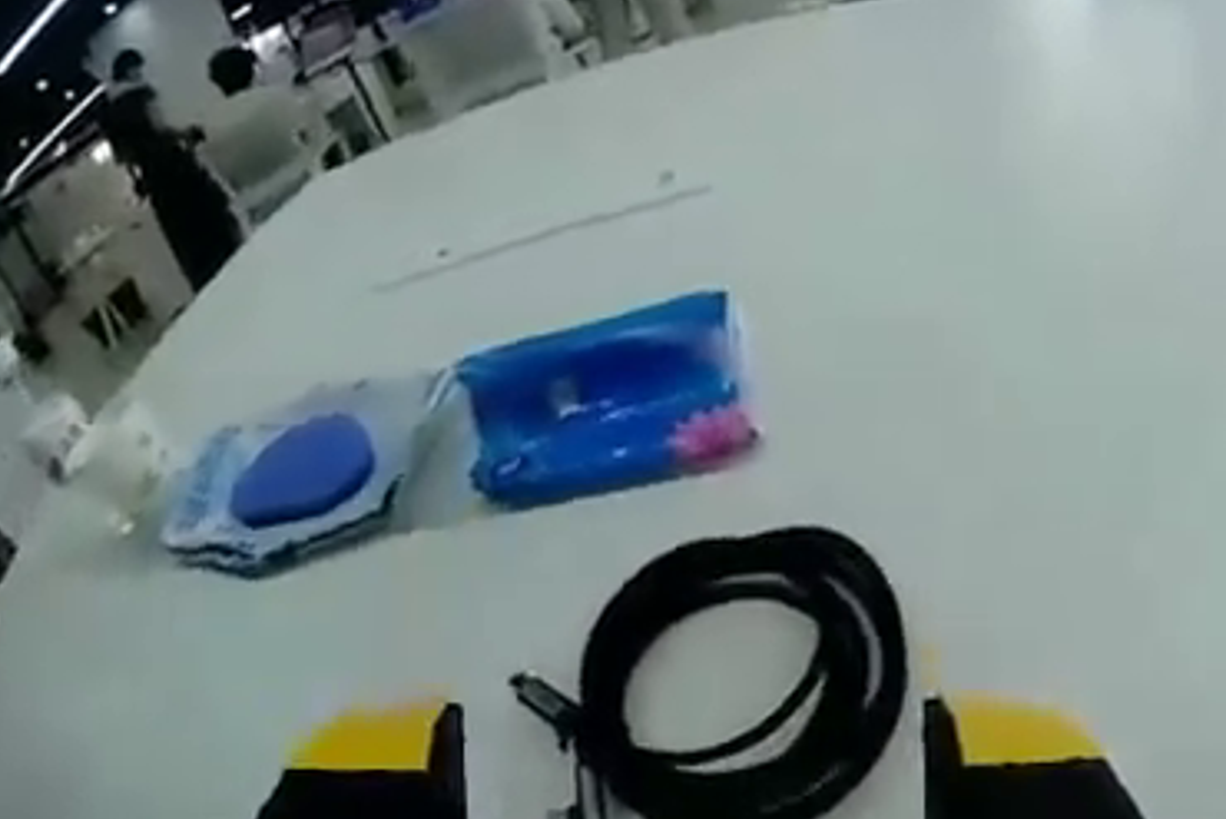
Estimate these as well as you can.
Which side of the blue lid is the blue tissue pack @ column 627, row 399 on in the image, left or right?
Right

Is the blue tissue pack less broad than 35 mm?
No

